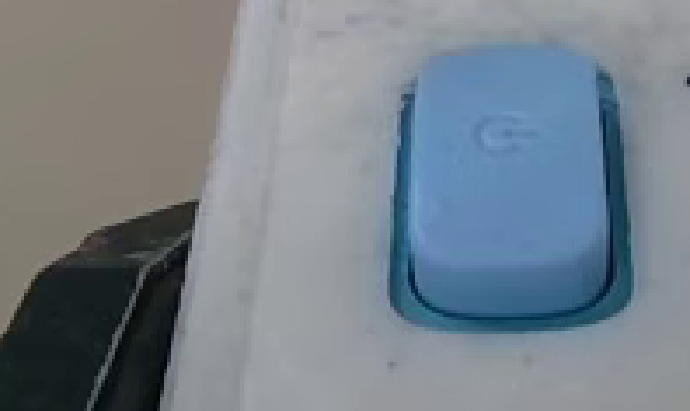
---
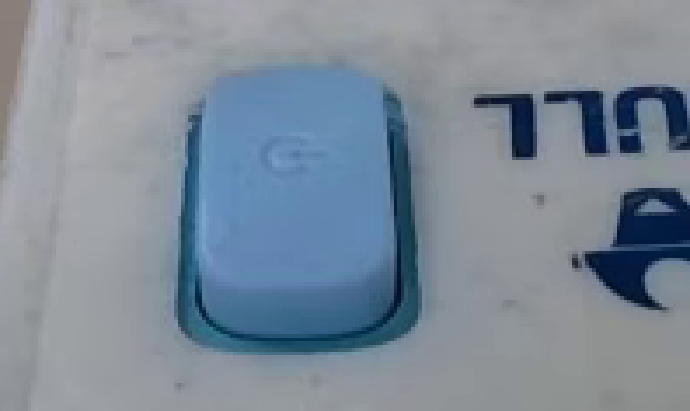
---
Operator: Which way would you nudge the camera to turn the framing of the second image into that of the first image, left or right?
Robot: left
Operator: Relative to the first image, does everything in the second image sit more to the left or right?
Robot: left
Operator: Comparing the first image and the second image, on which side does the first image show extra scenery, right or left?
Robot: left
